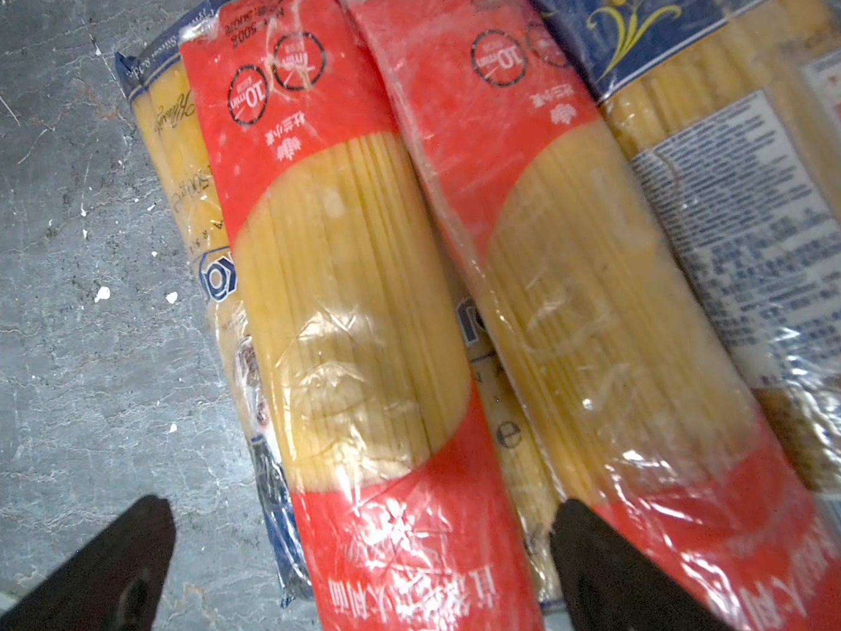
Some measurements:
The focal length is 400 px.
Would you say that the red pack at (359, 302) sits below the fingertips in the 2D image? Nope.
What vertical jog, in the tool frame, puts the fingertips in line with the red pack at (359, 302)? It's 2.0 cm up.
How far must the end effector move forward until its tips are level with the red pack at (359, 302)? About 6.1 cm, forward only.
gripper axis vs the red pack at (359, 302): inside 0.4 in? Nope
